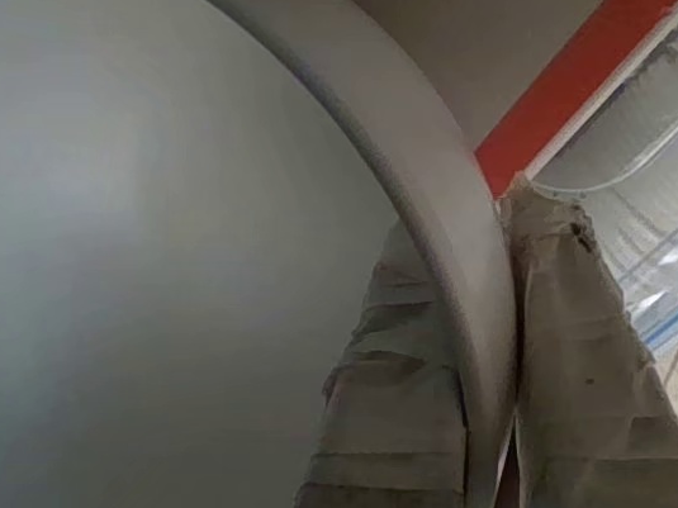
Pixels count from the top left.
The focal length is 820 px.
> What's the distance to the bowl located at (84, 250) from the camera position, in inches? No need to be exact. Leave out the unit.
7
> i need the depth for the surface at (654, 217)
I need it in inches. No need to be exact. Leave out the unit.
13
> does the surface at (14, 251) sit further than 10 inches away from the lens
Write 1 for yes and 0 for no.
0
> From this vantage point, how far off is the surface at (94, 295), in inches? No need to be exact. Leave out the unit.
7
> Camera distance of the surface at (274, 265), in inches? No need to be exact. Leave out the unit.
7
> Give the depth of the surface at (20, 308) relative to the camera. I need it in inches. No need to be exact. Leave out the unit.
7
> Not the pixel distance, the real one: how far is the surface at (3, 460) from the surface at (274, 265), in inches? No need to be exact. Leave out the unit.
3
